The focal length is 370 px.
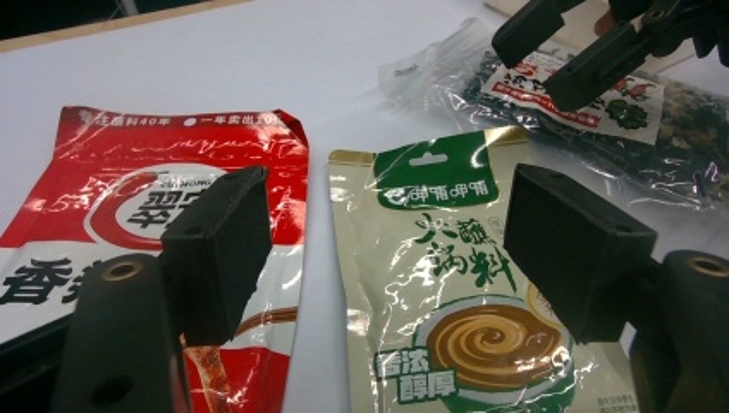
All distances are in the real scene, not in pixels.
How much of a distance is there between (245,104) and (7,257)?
0.170 m

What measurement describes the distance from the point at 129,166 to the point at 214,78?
4.69 inches

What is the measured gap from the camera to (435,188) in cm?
23.2

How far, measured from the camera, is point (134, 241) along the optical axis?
0.195m

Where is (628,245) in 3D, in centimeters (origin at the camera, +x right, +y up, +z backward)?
(5.3, -0.8, -7.5)

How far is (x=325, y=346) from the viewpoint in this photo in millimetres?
168

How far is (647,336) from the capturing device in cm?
7.1

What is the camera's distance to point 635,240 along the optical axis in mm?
75

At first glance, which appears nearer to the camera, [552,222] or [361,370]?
[552,222]

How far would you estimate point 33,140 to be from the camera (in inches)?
9.73

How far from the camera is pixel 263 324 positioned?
0.167m

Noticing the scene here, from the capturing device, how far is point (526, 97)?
280 millimetres

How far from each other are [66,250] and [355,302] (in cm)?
14.6

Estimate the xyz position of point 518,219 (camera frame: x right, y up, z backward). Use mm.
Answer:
(44, -4, -107)

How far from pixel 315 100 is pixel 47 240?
0.193 meters

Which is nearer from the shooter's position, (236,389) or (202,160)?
(236,389)

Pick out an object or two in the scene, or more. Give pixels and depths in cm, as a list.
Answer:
- red sauce pouch (162, 207): 21.2 cm
- beige-and-green hot pot seasoning pouch (447, 284): 18.0 cm
